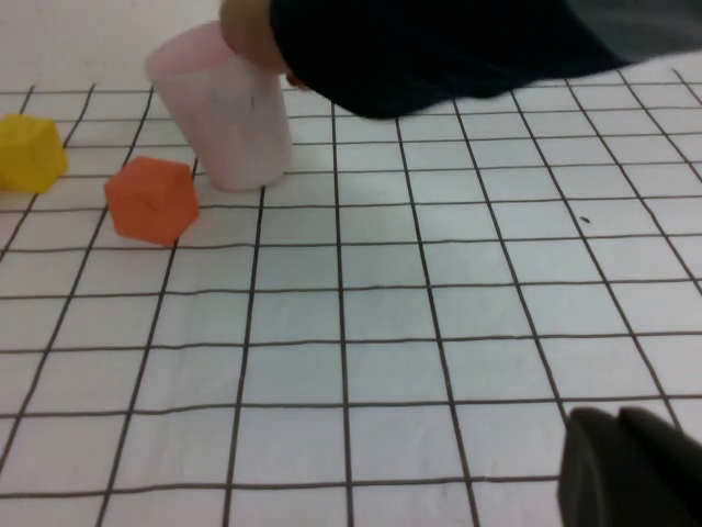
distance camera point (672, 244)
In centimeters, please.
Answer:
It's about 33.8 cm away.
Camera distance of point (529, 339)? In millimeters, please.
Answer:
The camera is 290 mm from point (529, 339).
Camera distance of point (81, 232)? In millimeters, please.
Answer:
Depth: 338 mm.
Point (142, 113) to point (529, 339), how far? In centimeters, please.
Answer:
Around 27.9 cm, point to point.
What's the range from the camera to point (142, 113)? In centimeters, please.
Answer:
The depth is 42.2 cm.
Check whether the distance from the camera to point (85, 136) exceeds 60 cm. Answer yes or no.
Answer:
no
